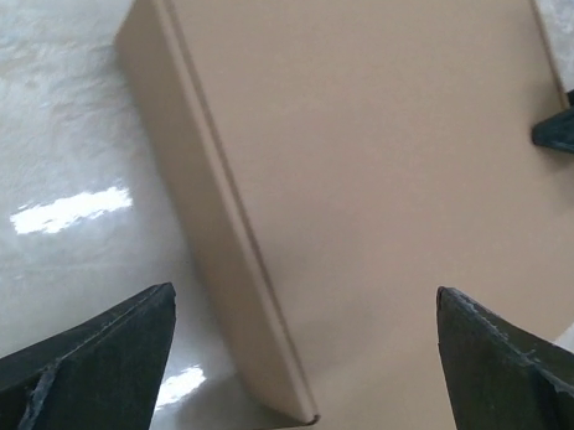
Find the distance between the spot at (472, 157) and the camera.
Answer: 25.8 cm.
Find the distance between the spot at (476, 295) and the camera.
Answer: 24.8 cm.
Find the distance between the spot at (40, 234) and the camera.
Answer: 21.0 cm.
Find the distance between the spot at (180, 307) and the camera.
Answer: 23.4 cm.
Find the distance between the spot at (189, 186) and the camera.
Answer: 20.9 cm.
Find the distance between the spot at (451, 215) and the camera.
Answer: 24.4 cm.
